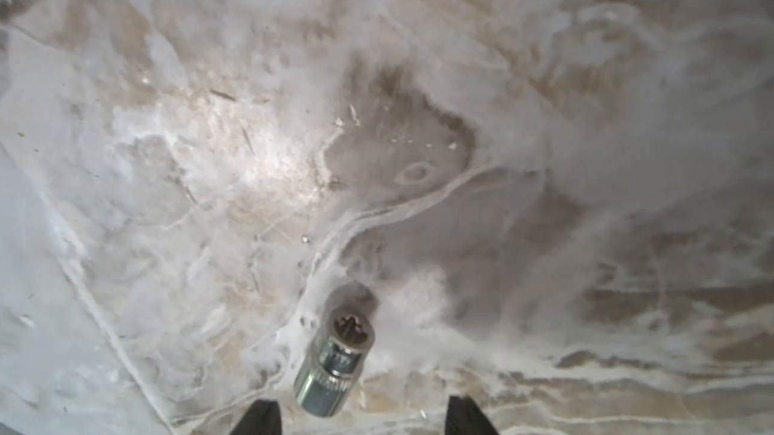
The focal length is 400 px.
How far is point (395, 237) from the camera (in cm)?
10.4
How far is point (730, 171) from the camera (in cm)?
8.6
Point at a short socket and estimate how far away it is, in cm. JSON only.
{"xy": [343, 340], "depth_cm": 10.5}
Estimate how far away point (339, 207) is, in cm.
10.4
